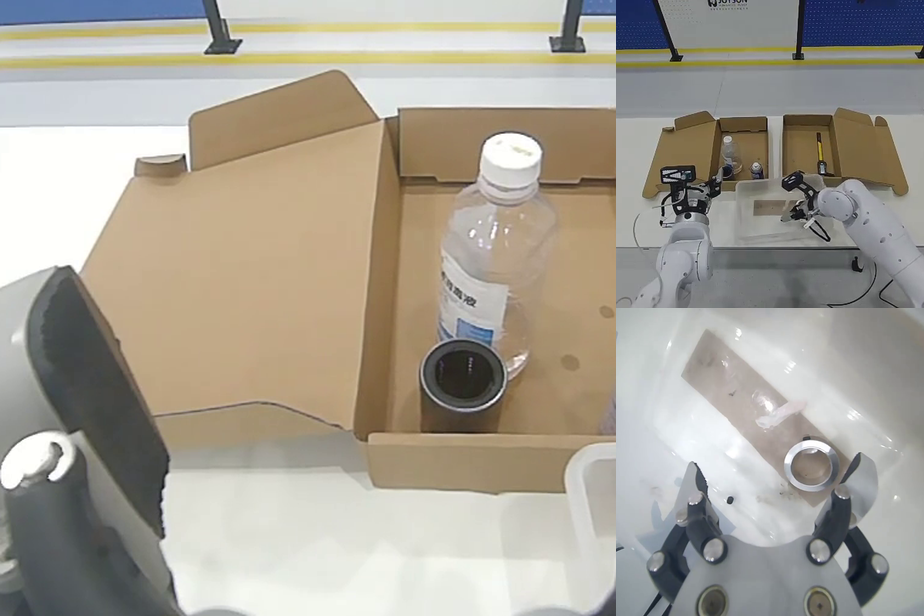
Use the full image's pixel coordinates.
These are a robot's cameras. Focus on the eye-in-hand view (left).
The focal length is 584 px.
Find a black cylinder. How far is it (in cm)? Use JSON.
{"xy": [461, 385], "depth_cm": 35.1}
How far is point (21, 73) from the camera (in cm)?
250.1
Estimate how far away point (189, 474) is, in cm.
38.0
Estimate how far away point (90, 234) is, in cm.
54.4
